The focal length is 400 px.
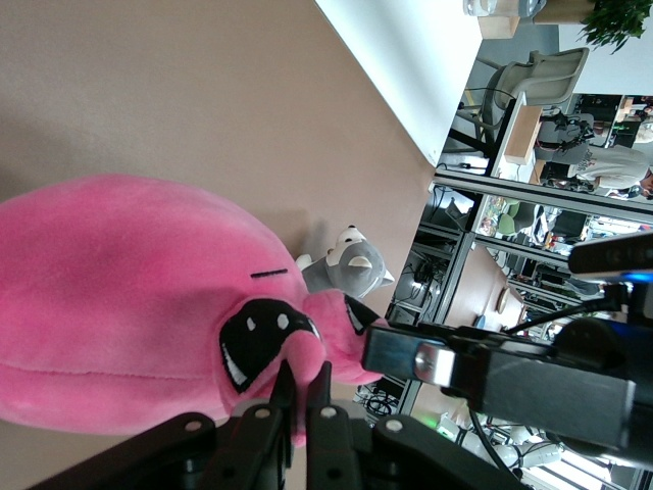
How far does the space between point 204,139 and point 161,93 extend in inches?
3.11

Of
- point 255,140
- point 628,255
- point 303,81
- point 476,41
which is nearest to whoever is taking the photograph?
point 628,255

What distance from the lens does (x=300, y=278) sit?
235 mm

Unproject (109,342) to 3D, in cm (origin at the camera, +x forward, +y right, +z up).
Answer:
(17.6, -9.8, -4.2)

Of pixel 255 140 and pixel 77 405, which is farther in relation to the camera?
pixel 255 140

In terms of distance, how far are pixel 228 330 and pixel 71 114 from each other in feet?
1.15

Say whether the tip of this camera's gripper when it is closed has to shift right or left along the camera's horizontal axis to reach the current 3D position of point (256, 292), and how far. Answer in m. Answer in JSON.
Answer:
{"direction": "left", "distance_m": 0.027}

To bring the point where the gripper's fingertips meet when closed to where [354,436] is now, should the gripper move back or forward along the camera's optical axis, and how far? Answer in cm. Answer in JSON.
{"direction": "back", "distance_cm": 5.1}

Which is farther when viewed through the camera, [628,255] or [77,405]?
[628,255]

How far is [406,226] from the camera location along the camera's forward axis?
1.11 meters

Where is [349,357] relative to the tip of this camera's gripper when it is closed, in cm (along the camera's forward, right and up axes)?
(6.5, 2.2, -0.1)

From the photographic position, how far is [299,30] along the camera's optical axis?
60.9 cm

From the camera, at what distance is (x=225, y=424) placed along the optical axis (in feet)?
0.40

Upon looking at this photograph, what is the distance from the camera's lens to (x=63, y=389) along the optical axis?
6.61 inches

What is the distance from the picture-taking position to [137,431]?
0.18m

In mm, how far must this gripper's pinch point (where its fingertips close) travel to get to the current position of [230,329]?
47

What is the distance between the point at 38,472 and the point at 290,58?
0.63 m

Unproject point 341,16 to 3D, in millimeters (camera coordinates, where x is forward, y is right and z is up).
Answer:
(676, 20, 400)

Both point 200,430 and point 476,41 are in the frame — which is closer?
point 200,430

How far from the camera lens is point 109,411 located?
0.572 ft

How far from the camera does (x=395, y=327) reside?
0.806 feet

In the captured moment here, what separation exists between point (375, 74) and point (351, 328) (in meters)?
0.71

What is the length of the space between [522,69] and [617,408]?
234.2 centimetres

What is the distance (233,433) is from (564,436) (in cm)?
19.7

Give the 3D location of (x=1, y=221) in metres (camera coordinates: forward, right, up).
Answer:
(0.175, -0.146, 0.013)

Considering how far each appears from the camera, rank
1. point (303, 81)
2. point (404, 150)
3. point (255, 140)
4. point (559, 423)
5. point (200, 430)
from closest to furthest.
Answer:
1. point (200, 430)
2. point (559, 423)
3. point (255, 140)
4. point (303, 81)
5. point (404, 150)

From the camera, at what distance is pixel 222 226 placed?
206mm
